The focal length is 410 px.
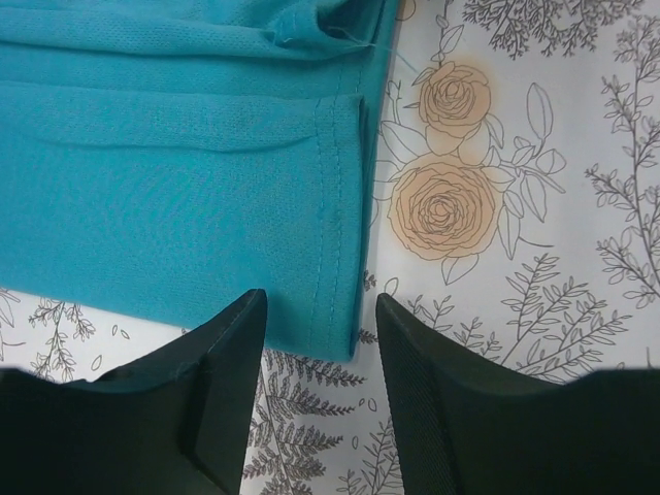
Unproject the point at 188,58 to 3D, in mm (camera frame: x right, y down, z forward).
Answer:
(-56, -81, 168)

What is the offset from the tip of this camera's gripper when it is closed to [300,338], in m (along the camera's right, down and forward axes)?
(-0.007, 0.016, 0.008)

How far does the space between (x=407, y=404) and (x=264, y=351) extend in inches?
3.30

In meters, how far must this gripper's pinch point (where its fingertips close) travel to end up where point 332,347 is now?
0.021

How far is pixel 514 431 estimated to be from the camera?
4.9cm

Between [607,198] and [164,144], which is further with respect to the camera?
[164,144]

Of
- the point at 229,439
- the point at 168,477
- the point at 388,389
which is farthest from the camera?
the point at 388,389

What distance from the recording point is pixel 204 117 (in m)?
0.165

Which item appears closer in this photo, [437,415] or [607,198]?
[437,415]

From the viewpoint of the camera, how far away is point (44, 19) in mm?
177

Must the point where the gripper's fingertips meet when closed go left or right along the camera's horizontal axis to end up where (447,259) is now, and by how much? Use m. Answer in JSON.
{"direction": "right", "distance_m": 0.048}

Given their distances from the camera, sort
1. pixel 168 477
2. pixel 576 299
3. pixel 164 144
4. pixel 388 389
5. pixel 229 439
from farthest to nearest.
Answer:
pixel 164 144
pixel 576 299
pixel 388 389
pixel 229 439
pixel 168 477

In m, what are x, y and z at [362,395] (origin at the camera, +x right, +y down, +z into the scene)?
(0.016, 0.056, 0.158)

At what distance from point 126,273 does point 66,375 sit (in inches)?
2.28

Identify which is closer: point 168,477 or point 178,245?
point 168,477

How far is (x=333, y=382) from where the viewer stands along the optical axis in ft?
0.525

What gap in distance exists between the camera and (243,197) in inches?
6.45

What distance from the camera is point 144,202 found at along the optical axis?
171mm

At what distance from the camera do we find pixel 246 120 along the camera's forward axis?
16.2cm

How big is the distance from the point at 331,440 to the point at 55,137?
176mm

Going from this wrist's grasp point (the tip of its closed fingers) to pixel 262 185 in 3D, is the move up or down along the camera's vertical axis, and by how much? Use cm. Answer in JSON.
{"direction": "up", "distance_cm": 4.4}

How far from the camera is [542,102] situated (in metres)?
0.145

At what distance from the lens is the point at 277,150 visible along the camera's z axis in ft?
0.525

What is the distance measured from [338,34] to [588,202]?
10.8cm

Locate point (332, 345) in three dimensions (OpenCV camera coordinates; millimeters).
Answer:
(4, 36, 156)

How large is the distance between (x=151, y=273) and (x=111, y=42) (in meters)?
0.100

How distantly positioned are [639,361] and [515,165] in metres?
0.081
